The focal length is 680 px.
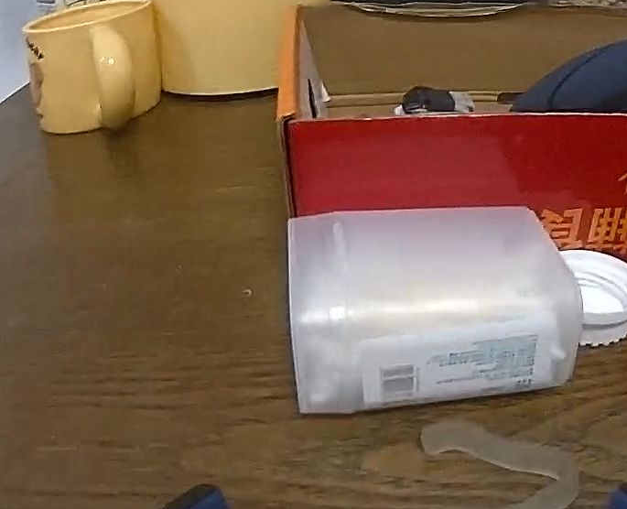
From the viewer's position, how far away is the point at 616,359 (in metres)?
0.212

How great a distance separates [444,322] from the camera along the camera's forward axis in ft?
0.598

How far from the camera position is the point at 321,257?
0.659ft

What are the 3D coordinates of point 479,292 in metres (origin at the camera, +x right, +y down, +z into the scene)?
(0.046, 0.010, 0.188)

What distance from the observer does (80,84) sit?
432 millimetres

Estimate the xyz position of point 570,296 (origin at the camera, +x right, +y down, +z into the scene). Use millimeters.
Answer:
(73, 11, 185)

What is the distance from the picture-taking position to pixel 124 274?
0.936 ft

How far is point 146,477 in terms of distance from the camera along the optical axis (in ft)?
0.616

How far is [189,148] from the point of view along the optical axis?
0.403 m

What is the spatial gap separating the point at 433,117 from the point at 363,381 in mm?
88

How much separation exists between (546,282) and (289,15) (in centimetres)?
25.5

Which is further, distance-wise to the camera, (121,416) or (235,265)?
(235,265)

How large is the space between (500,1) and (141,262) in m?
0.420

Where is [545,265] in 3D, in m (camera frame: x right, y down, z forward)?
(0.069, 0.003, 0.196)

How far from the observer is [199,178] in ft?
1.196

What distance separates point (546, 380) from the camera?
0.630 feet

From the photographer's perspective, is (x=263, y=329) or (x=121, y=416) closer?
(x=121, y=416)

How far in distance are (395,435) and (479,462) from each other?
0.027 m

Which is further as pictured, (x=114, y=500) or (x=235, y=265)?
(x=235, y=265)

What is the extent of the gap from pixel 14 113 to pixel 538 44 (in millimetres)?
407

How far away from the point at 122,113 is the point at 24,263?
0.146 m

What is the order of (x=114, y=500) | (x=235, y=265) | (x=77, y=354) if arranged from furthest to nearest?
(x=235, y=265)
(x=77, y=354)
(x=114, y=500)

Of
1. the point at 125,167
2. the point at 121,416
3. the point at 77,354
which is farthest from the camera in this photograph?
the point at 125,167
